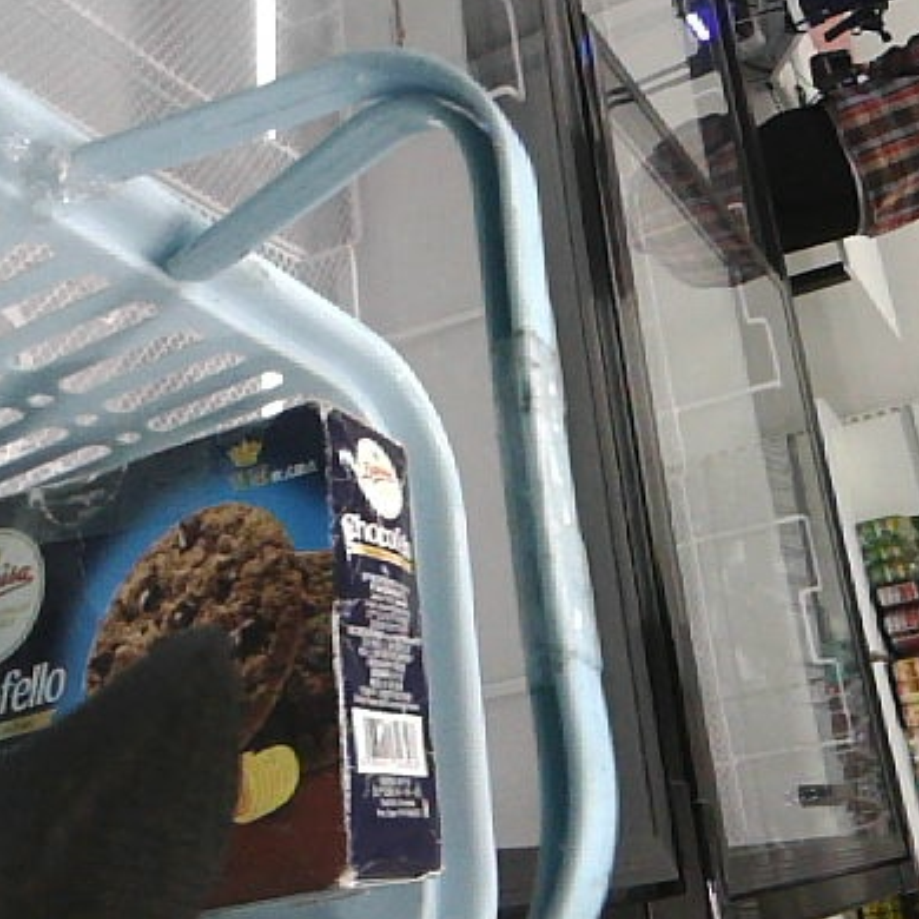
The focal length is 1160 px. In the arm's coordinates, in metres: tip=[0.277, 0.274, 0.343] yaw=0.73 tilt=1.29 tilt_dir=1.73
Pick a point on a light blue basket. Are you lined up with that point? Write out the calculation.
Light blue basket: pixel (45, 354)
Going straight down, the gripper lands: left of the image
Error right in the image ~ 0.052 m
Error up in the image ~ 0.140 m
Image right, in the arm's axes = (cos(yaw), sin(yaw)) = (cos(0.73), sin(0.73)) = (0.745, 0.667)
Image up, in the arm's axes = (-sin(yaw), cos(yaw)) = (-0.667, 0.745)
Move = error right * image right + error up * image up = 0.052 * (0.745, 0.667) + 0.140 * (-0.667, 0.745) = (-0.055, 0.139) m
Target = tip + move = (0.277, 0.274) + (-0.055, 0.139) = (0.222, 0.413) m
Length of the move = sqrt((-0.055)**2 + 0.139**2) = 0.149 m
Lined up (within 0.02 m)? 0.149 >= 0.02, so no
